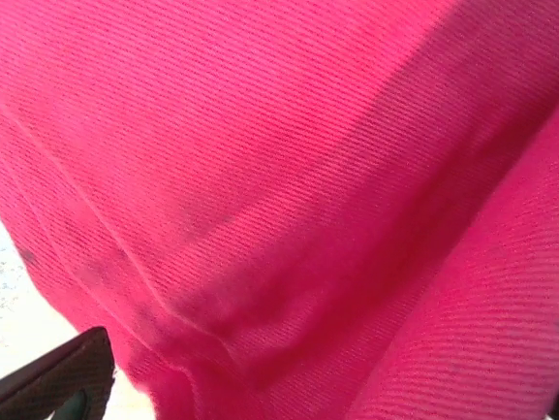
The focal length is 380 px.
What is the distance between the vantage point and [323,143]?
0.113 m

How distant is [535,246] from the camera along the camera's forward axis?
76 millimetres

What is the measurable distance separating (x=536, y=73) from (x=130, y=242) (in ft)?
0.445

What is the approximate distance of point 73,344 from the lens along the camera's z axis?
0.269 feet

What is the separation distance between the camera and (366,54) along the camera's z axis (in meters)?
0.107

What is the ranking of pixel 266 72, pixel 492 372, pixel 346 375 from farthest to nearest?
1. pixel 346 375
2. pixel 266 72
3. pixel 492 372

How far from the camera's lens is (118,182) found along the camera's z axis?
0.117 meters

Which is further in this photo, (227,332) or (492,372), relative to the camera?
(227,332)

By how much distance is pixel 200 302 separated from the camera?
126 millimetres

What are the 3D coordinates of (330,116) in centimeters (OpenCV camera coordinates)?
(1.5, -2.7, 11.2)

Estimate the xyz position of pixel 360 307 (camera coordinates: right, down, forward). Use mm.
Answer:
(28, 34, 131)

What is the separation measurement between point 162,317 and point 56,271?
0.040m

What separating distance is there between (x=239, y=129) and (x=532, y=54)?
0.090 m

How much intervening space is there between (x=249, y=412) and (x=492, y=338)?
0.318ft

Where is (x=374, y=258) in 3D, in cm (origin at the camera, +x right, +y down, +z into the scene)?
(3.3, 1.7, 12.9)

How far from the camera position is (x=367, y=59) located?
108mm

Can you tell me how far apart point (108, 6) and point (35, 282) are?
0.094 meters

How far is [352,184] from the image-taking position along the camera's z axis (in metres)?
0.120

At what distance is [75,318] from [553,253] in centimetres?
14.5

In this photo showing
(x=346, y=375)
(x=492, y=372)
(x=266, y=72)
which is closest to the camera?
(x=492, y=372)

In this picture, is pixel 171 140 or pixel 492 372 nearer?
pixel 492 372

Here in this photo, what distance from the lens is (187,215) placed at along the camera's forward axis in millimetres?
117

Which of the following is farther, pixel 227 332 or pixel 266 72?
pixel 227 332
